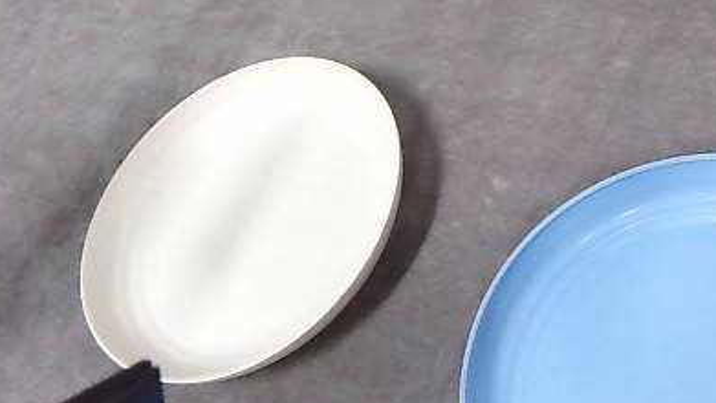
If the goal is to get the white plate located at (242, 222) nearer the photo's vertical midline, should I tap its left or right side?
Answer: left
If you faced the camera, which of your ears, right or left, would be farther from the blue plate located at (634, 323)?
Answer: right
